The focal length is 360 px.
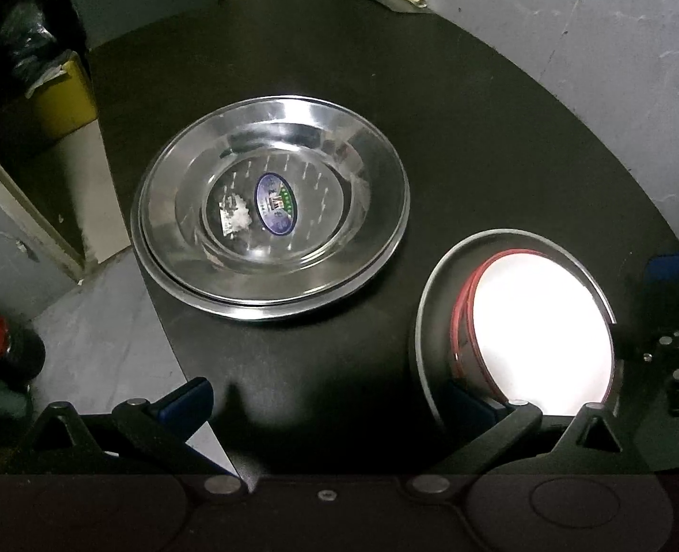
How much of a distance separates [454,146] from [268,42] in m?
0.236

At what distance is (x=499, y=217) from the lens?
241mm

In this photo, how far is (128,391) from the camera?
32.79 inches

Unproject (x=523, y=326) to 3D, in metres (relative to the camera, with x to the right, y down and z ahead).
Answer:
(0.079, 0.020, 0.135)

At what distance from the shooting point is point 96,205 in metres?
1.080

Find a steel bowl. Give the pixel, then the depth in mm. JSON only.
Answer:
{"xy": [424, 310], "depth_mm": 145}

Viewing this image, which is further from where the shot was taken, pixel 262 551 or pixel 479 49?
pixel 479 49

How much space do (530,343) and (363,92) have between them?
258 mm

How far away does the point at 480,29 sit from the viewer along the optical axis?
1.245 feet

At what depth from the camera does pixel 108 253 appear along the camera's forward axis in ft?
3.302

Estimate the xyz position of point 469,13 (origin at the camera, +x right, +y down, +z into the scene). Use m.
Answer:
(0.187, -0.375, 0.376)

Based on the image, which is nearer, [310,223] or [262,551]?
[262,551]

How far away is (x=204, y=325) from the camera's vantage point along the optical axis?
18.7cm

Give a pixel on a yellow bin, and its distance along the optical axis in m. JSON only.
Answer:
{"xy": [65, 96], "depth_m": 1.059}

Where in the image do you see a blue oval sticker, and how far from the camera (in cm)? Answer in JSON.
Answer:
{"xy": [275, 203], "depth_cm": 21.6}

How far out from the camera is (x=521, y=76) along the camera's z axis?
354 millimetres

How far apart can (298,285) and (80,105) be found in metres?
1.710

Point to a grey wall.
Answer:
(608, 63)

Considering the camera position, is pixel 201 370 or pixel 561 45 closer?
pixel 201 370

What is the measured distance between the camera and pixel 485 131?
0.286 metres

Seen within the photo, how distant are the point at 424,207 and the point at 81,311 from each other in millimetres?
1128
